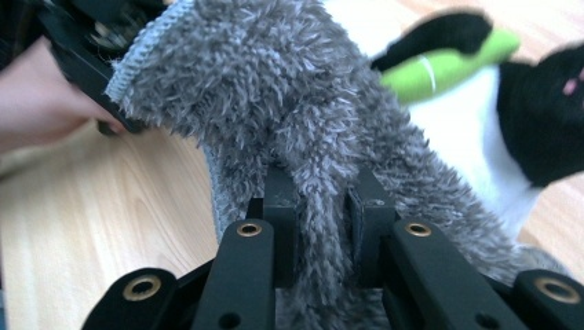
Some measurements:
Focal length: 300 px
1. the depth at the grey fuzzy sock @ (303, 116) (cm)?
About 8.9 centimeters.
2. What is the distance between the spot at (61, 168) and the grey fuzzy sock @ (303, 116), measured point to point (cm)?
About 31.2 centimeters.
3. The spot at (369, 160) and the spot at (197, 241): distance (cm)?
About 18.1 centimeters.
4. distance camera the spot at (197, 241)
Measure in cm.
About 23.6 centimeters.
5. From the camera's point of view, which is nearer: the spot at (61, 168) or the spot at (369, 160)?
The spot at (369, 160).
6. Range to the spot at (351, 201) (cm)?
About 8.1 centimeters.
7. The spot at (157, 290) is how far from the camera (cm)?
About 5.6 centimeters.
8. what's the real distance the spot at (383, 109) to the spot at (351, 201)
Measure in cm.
About 3.5 centimeters.
